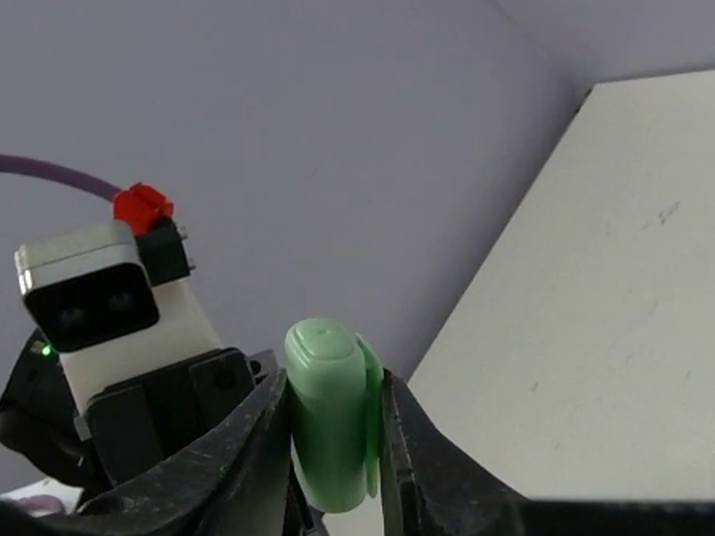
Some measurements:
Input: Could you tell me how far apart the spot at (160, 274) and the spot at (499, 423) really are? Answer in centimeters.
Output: about 50.4 cm
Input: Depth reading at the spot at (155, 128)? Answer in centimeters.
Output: about 73.6 cm
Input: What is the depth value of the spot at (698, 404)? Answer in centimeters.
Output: about 48.6 cm
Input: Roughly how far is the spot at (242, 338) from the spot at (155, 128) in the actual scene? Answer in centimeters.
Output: about 27.6 cm
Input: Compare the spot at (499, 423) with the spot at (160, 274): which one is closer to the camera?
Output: the spot at (160, 274)
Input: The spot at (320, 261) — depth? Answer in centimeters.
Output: about 82.9 cm
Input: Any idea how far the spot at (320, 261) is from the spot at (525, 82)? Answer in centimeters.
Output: about 37.6 cm
